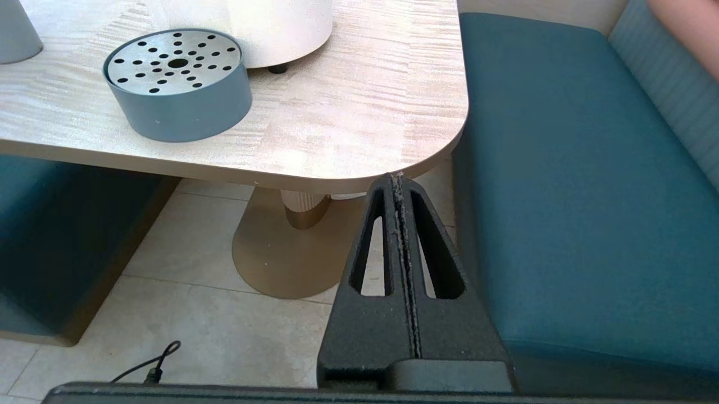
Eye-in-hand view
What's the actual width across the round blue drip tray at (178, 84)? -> Around 11.1 centimeters
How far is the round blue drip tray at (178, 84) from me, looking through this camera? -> Around 30.2 centimeters
